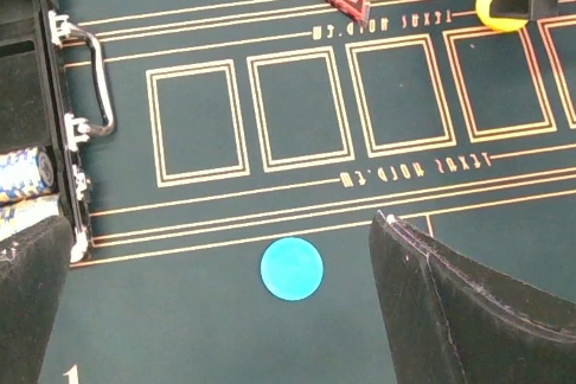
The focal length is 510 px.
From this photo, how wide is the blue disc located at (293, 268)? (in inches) Probably around 2.1 in.
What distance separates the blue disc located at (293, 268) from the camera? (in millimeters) Approximately 421 mm.
